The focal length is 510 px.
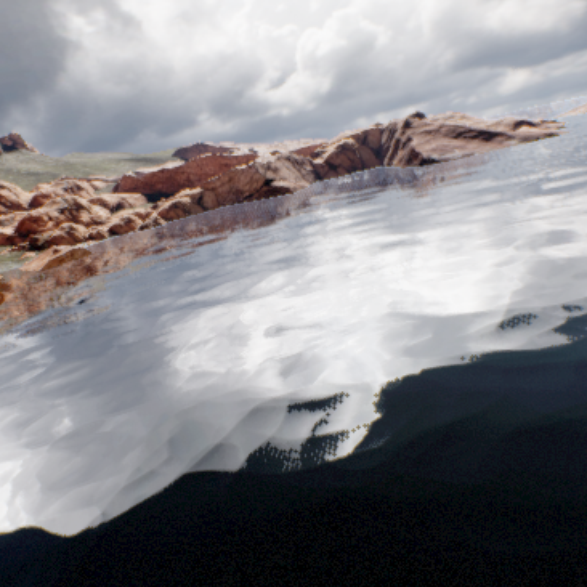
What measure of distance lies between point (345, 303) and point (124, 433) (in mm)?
14205

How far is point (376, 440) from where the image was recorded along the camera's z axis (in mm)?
14996

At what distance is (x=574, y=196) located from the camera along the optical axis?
44.3 meters

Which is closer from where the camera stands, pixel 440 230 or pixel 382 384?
pixel 382 384

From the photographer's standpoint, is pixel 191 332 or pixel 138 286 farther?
pixel 138 286

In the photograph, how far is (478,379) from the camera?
1754 centimetres

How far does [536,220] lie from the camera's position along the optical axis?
38782mm

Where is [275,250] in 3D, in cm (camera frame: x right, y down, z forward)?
(-190, -386, 4774)

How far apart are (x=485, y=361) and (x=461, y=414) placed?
12.2 ft

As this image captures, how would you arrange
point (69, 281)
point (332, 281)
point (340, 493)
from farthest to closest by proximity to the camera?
point (69, 281) → point (332, 281) → point (340, 493)

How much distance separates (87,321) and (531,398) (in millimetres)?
29234

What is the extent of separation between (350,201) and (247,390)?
57.1 meters

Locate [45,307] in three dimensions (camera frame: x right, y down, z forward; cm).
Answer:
(-2207, 123, 4348)

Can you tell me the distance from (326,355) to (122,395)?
892 cm

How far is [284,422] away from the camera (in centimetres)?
1686

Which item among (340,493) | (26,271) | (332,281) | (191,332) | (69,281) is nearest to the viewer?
(340,493)

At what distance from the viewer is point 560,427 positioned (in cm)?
1426

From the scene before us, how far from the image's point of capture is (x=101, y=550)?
12.1m

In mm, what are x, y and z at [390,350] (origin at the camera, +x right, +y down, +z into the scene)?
(3797, 2325, 21071)

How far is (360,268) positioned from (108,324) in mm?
17362

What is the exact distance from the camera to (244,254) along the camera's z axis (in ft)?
162

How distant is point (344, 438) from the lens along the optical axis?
50.3 feet

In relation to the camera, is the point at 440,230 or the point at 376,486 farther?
the point at 440,230
